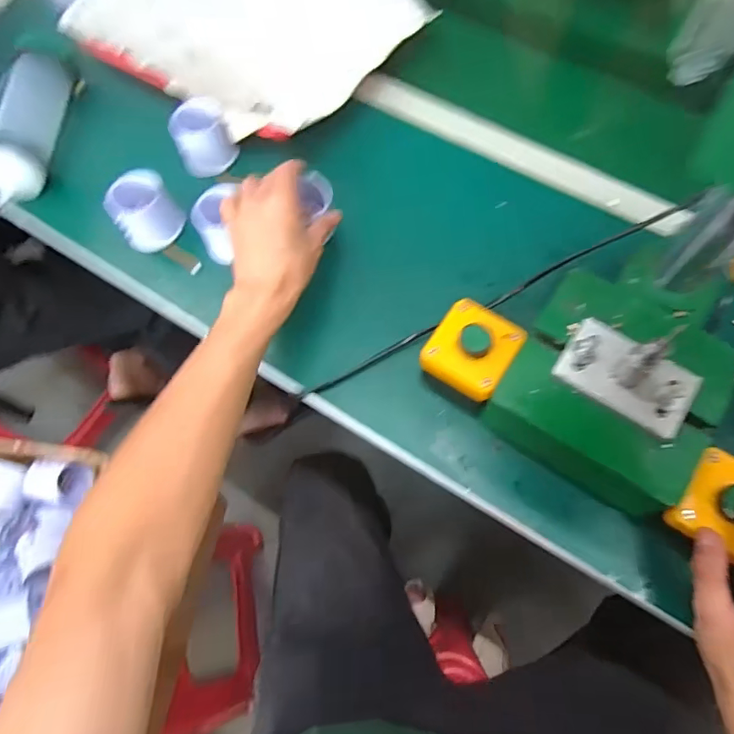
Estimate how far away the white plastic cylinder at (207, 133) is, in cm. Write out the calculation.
Opposite edges: (185, 101), (220, 176)
True span ~ 9.1 cm
Apparent span = sqrt((220 - 185)**2 + (176 - 101)**2) = 83 px
Focal length ~ 490 px
Distance from the camera = focal length * true span / apparent span = 490 * 9.1 / 83 = 53.7 cm
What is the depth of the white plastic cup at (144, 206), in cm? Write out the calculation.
Opposite edges: (121, 175), (168, 247)
True span ~ 8.8 cm
Apparent span = sqrt((168 - 121)**2 + (247 - 175)**2) = 86 px
Distance from the camera = focal length * true span / apparent span = 490 * 8.8 / 86 = 50.1 cm
